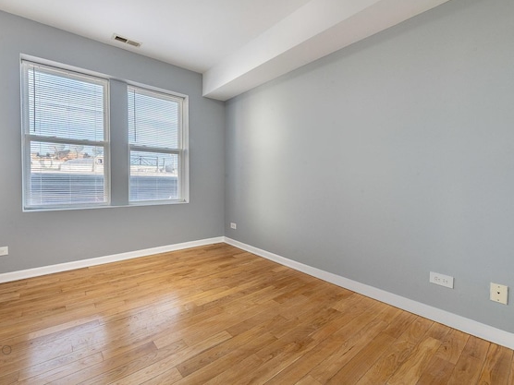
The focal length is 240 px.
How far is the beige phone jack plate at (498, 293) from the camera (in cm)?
167.0
